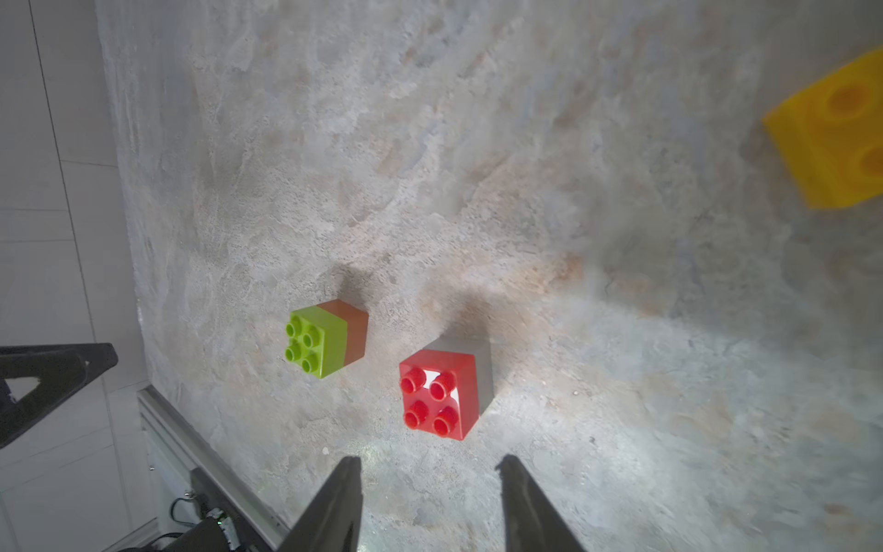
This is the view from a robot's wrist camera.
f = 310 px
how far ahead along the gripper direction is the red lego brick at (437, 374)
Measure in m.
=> The red lego brick at (437, 374): 0.051 meters.
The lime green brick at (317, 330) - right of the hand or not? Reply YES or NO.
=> NO
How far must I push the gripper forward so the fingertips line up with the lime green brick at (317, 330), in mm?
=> Looks like 94 millimeters.
